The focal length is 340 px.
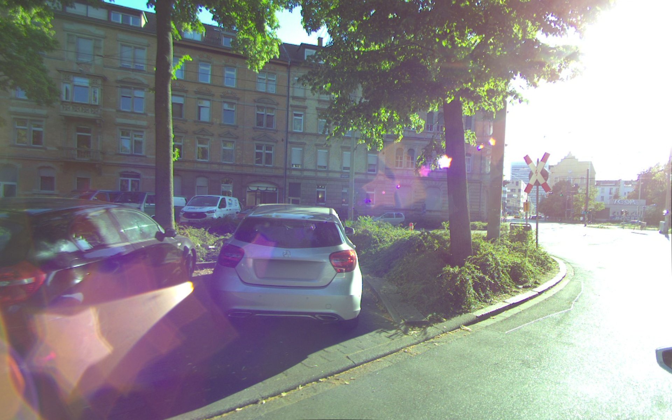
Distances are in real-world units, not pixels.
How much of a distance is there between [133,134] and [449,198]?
32.1m

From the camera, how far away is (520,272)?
7701mm

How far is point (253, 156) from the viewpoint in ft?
113

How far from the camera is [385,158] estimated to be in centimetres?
3840

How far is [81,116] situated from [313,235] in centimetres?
3281

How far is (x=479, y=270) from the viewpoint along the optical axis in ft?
20.6

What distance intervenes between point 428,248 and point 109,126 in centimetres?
3245

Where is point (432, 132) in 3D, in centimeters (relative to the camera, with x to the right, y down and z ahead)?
(203, -166, 744)

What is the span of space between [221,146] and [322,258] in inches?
1286

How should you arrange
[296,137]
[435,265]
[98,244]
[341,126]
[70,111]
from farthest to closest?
[296,137] → [70,111] → [341,126] → [435,265] → [98,244]

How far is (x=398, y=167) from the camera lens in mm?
38798

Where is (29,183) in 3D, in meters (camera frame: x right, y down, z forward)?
(-24.76, -2.25, 27.62)

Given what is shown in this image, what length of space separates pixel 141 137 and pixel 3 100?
380 inches

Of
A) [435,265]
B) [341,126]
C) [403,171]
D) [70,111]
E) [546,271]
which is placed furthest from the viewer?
[403,171]

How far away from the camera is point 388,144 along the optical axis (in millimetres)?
38462

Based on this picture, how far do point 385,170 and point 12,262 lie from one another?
121 ft

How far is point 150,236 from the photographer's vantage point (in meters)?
4.42

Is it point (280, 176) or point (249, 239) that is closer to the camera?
point (249, 239)

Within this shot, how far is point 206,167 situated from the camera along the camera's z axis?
32.5m

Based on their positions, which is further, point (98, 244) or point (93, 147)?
point (93, 147)

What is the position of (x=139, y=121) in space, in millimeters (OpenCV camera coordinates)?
(-17581, -7697, 30397)

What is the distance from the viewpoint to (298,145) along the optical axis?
118 feet

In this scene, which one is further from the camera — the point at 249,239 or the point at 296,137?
the point at 296,137
